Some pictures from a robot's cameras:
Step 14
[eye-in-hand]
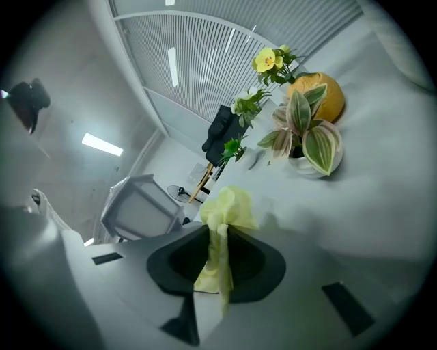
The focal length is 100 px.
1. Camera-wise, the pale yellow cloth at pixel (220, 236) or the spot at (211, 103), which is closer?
The pale yellow cloth at pixel (220, 236).
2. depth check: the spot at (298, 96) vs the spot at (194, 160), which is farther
The spot at (194, 160).
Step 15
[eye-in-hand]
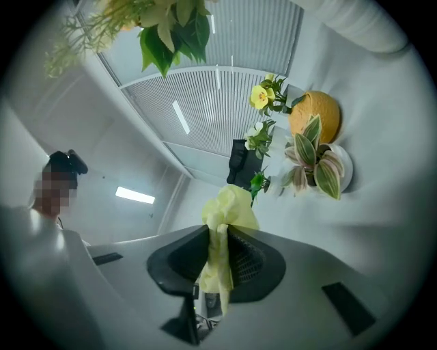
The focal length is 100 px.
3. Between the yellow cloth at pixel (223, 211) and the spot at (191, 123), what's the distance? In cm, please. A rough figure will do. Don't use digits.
One hundred twenty-two centimetres.
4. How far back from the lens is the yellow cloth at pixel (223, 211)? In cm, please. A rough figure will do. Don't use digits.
Eleven centimetres.
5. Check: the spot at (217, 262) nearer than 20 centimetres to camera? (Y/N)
Y.
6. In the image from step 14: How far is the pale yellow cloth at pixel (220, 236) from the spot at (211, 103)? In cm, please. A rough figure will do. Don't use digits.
One hundred twenty-two centimetres.
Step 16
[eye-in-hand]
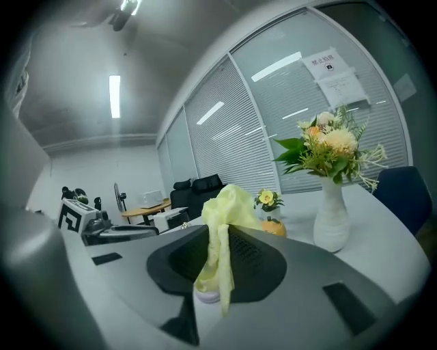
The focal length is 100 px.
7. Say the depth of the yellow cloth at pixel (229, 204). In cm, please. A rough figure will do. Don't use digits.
Eleven centimetres.
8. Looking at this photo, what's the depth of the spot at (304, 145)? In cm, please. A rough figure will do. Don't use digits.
Eighteen centimetres.
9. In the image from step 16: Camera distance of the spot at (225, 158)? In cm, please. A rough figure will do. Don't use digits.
One hundred sixteen centimetres.
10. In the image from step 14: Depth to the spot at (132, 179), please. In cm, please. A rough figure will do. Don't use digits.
Seven centimetres.
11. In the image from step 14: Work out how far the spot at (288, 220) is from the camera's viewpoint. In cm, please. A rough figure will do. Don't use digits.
Ten centimetres.
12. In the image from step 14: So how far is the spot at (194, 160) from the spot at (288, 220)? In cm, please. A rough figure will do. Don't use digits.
Three hundred fifty-four centimetres.
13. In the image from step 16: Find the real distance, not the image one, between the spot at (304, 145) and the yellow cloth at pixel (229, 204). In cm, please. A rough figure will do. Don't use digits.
Twenty-two centimetres.
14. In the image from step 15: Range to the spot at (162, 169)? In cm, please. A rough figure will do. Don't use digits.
Three hundred one centimetres.
